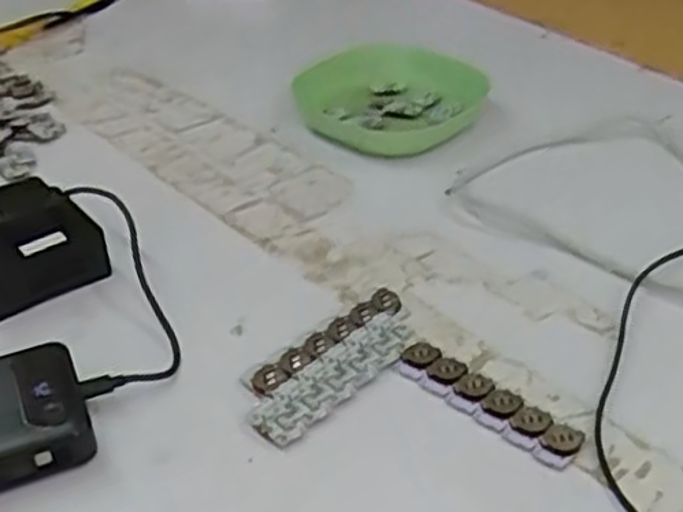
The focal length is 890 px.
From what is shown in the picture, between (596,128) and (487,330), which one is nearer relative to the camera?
(487,330)

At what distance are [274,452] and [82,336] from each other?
0.14 meters

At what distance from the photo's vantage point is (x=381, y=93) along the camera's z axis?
75.5 cm

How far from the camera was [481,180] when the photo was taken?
651 millimetres

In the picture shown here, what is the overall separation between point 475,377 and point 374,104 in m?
0.33

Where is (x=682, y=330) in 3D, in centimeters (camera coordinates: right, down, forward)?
(19.6, 4.3, 50.4)

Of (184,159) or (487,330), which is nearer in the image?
(487,330)

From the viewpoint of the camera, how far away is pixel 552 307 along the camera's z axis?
528 mm

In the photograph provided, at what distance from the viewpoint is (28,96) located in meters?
0.75

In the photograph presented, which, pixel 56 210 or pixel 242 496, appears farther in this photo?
pixel 56 210

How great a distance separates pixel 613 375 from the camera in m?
0.47

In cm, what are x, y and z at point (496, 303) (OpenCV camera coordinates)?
(9.4, 2.9, 53.4)

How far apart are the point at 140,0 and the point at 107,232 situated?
0.48 meters

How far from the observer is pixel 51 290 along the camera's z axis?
0.53 m

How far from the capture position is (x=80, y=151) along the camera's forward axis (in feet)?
2.24

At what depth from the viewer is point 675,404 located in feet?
1.48

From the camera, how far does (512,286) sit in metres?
0.55

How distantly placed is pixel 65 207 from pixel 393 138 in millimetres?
257

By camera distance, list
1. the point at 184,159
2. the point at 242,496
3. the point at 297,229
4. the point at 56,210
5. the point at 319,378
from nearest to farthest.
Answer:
the point at 242,496 < the point at 319,378 < the point at 56,210 < the point at 297,229 < the point at 184,159

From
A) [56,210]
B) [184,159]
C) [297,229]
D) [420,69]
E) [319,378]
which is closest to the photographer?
[319,378]

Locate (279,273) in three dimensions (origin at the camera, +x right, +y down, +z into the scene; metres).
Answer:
(-0.038, 0.011, 0.556)

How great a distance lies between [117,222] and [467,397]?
0.25 m

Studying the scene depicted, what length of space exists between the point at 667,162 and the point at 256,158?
1.013ft
